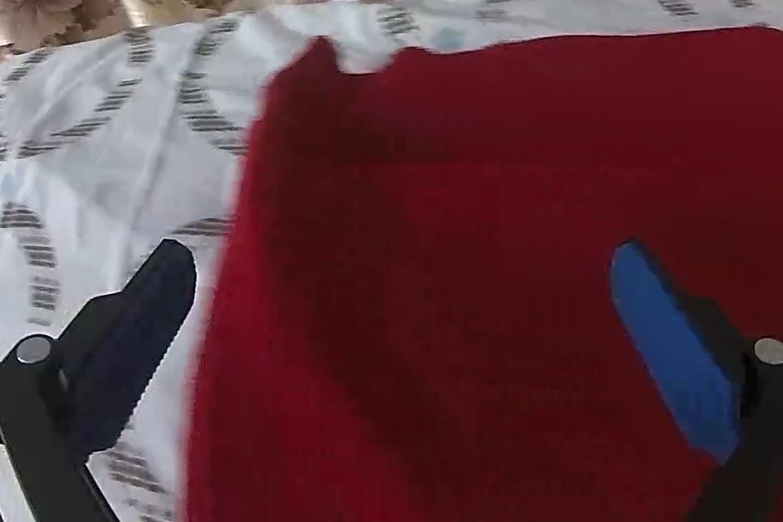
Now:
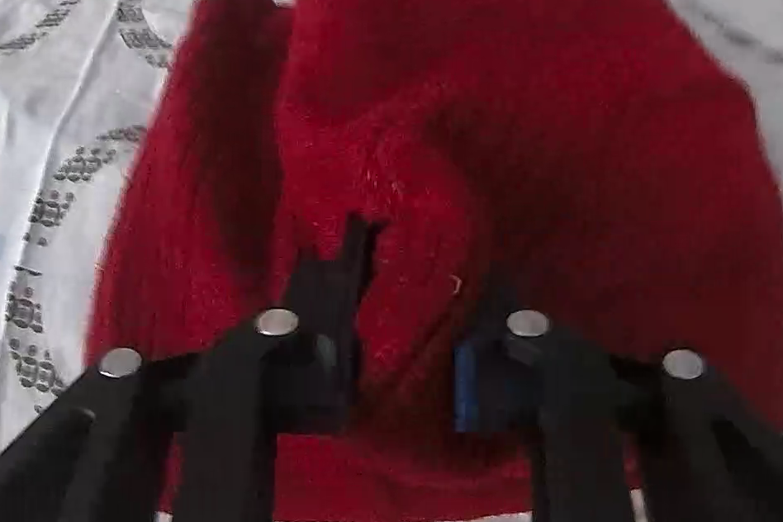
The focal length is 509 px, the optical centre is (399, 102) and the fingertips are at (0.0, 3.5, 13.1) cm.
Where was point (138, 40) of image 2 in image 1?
[204, 123]
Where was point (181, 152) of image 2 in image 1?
[268, 254]
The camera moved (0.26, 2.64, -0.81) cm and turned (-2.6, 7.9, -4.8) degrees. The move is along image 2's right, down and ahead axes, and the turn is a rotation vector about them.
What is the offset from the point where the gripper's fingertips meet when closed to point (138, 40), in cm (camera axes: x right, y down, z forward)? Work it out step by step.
Match in image 1: (204, 123)
Lens distortion: too large to triangulate
Depth ≈ 27.8 cm
Right of the camera ≈ -15.8 cm
Down from the camera ≈ -3.8 cm
Offset = (right, down, depth) - fingertips = (-15.8, -3.8, 27.8) - (0.0, 3.5, 13.1) = (-15.8, -7.3, 14.7) cm
Between the fingers? no
